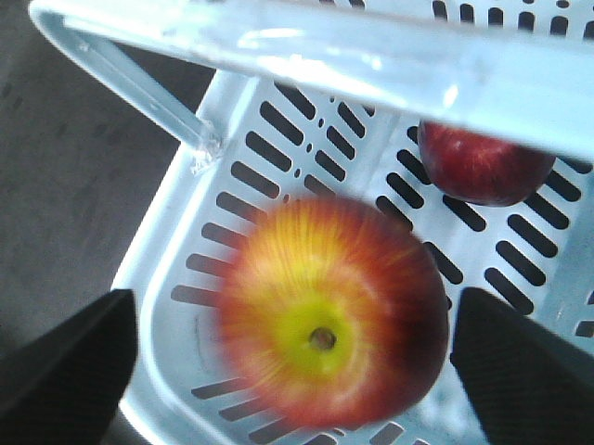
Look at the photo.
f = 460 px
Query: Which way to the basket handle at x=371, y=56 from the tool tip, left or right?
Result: right
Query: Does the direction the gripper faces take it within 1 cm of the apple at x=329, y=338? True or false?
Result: false
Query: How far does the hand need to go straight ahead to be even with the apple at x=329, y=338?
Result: about 1.7 cm
